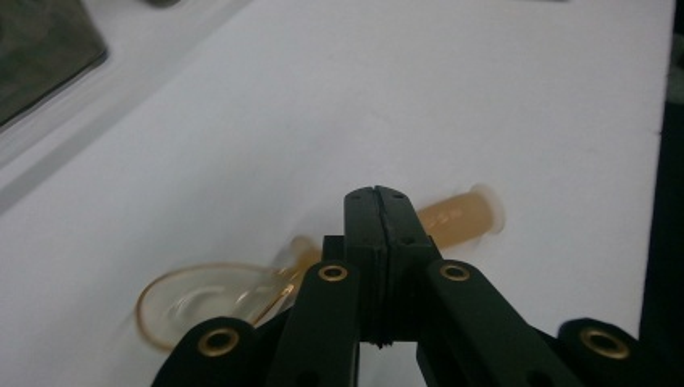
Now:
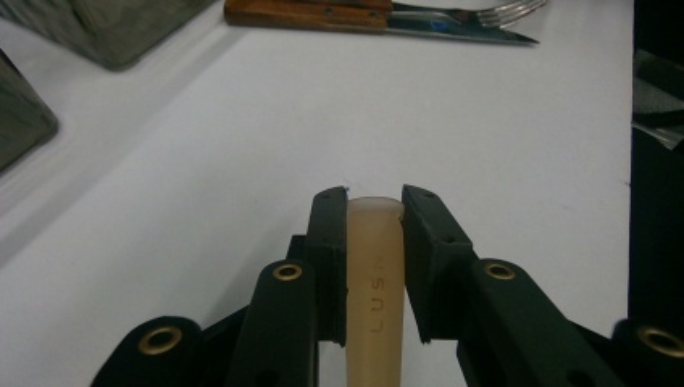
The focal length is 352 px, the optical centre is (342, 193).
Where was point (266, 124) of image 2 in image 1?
[299, 60]
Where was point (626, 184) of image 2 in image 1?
[656, 133]
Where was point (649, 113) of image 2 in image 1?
out of view
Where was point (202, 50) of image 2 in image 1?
out of view
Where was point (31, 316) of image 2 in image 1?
[87, 210]
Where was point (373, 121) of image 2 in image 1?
[401, 62]
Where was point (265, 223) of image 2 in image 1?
[296, 146]
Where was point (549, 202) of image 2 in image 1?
[573, 144]
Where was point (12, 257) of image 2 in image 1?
[69, 160]
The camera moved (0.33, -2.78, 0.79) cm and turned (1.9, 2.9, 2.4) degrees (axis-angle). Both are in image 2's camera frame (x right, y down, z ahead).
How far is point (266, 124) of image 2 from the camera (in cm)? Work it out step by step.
In image 1: (299, 60)
Lens distortion: small
Without the rotation = (299, 60) rotated by (-1.9, -2.9, -2.4) degrees = (276, 74)
Shift in y = 74 - 124 = -50 px
Pixels from centre = 74 - 193 = -119 px
Depth = (focal length · move down - pixels from centre · move ahead) / shift = (352 · (-2.78) - (-119) · 0.79) / (-50) = (-978.56 - (-94.01)) / (-50) = -884.55 / (-50) = 17.7 cm
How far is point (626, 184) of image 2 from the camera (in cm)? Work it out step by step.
In image 1: (656, 133)
Lens distortion: small
Without the rotation = (656, 133) rotated by (-1.9, -2.9, -2.4) degrees = (621, 135)
Shift in y = 135 - 184 = -49 px
Pixels from centre = 135 - 193 = -58 px
Depth = (focal length · move down - pixels from centre · move ahead) / shift = (352 · (-2.78) - (-58) · 0.79) / (-49) = (-978.56 - (-45.82)) / (-49) = -932.74 / (-49) = 19.0 cm
